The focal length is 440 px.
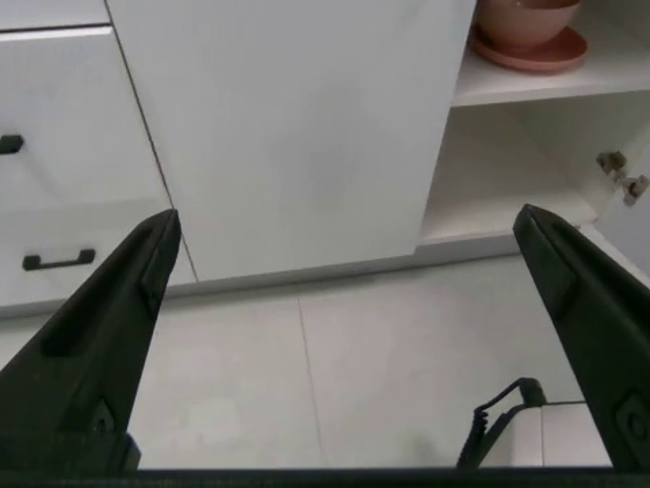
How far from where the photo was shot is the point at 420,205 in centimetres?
70.8

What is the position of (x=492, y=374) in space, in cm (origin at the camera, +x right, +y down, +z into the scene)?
(29.2, 22.8, 76.6)

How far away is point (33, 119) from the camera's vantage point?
1.594 ft

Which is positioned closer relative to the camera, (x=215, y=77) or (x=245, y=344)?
(x=215, y=77)

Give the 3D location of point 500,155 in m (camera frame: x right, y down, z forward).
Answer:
(0.379, -0.191, 0.957)

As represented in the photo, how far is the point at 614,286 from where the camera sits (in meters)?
0.096

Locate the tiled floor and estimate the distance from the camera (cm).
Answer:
(321,353), 78.5 cm

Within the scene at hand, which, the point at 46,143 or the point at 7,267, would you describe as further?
the point at 7,267

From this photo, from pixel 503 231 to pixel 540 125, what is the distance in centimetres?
29.1

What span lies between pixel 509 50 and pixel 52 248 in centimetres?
73.7

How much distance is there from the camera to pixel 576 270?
102mm

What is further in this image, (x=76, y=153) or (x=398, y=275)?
(x=398, y=275)

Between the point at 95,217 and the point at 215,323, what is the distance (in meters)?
0.303

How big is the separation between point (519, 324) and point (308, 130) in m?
0.556

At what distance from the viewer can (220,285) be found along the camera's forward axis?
0.842 meters

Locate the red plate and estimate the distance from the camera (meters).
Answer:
[531,52], 0.657 meters

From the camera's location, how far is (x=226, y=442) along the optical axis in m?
0.681

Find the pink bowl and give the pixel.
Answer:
(527,16)

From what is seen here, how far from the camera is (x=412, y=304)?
2.815 feet

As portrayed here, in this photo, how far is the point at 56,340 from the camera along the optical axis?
0.266 ft
